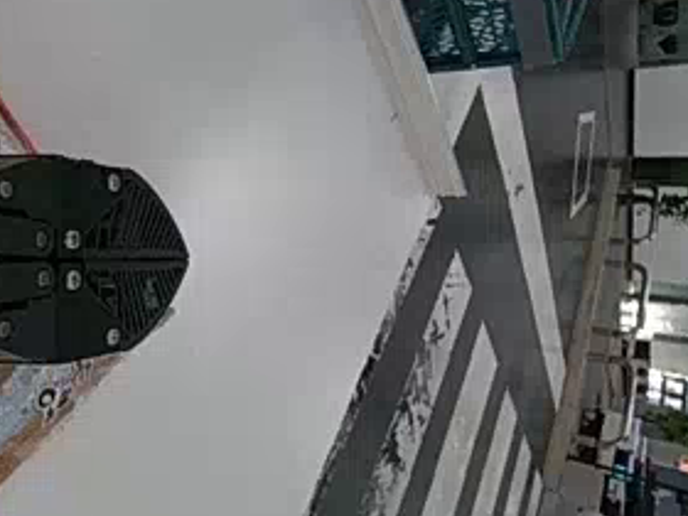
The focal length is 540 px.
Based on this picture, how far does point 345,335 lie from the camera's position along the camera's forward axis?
0.521 m

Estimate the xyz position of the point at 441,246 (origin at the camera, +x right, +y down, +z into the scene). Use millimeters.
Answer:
(486, -55, 2680)

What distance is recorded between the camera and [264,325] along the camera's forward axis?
417 millimetres

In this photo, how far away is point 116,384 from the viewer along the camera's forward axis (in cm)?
30.9

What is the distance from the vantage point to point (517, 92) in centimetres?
356.3

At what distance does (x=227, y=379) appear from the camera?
0.386 meters

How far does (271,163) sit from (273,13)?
0.366 feet

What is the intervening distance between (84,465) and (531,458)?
541.0 cm

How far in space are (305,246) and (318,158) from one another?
0.253 ft

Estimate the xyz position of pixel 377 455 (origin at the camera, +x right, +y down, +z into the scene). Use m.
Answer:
(0.141, 0.845, 2.276)

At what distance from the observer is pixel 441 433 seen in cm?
291.3

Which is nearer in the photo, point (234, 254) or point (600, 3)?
point (234, 254)

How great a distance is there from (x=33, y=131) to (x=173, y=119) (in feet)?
0.287

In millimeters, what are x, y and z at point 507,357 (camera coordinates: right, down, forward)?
(1208, 738, 3948)

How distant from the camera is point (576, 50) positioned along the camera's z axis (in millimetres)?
5148

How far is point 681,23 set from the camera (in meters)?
8.209

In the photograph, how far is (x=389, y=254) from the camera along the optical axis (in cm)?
58.6

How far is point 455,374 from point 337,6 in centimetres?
279.1

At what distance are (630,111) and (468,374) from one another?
8.423 m

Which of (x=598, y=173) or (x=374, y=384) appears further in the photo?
(x=598, y=173)

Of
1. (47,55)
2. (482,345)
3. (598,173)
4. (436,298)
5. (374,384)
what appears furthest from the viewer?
(598,173)

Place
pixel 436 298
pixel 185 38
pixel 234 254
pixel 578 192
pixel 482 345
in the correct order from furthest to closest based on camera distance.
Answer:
pixel 578 192 > pixel 482 345 > pixel 436 298 > pixel 234 254 > pixel 185 38
